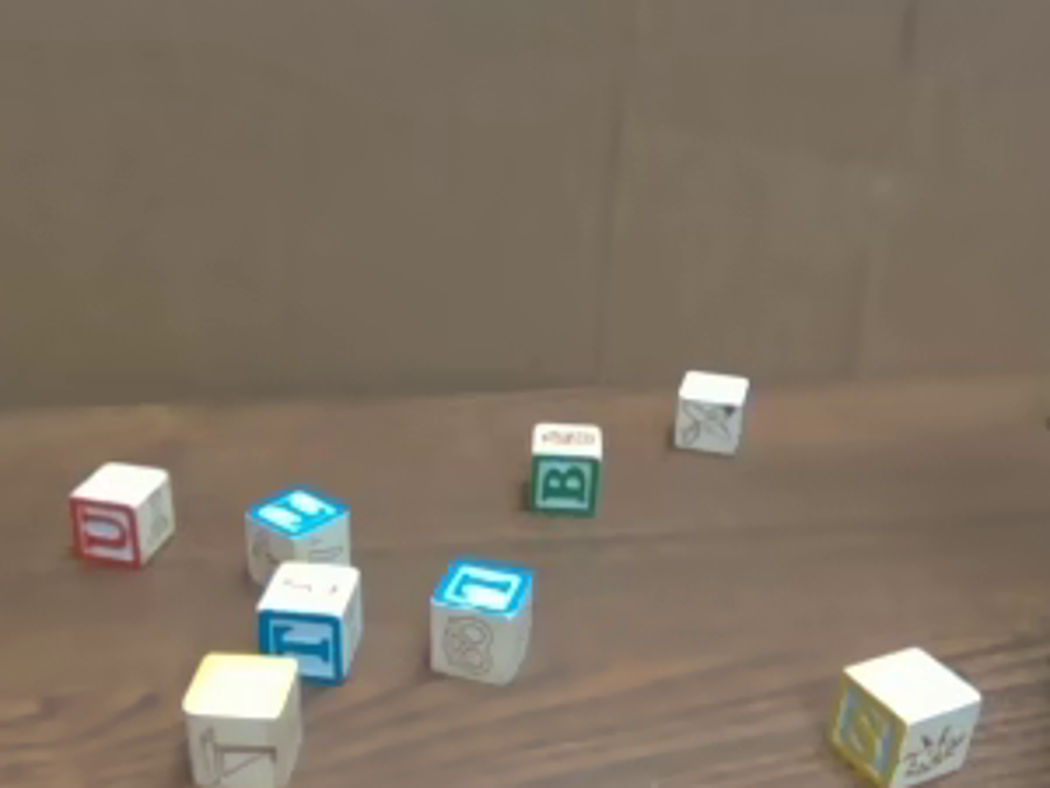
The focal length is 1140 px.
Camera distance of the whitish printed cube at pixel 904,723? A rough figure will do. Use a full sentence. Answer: From where the picture was taken, the whitish printed cube at pixel 904,723 is about 34 cm away.
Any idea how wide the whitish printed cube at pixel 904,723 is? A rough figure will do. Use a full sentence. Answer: From the image, the width of the whitish printed cube at pixel 904,723 is estimated at 5 cm.
